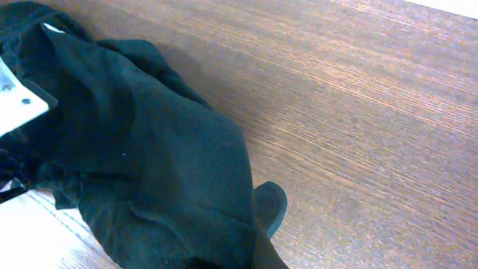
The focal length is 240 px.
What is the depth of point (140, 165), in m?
0.246
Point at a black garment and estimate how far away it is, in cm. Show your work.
Location: (133, 131)
Edges: (57, 206), (180, 77)
Apparent span = sqrt((180 - 57)^2 + (206 - 77)^2) = 178 px
Real span: about 19.6 cm
Depth = focal length * real span / apparent span = 240 * 19.6 / 178 = 26.4 cm
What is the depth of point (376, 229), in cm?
22.4
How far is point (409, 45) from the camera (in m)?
0.278
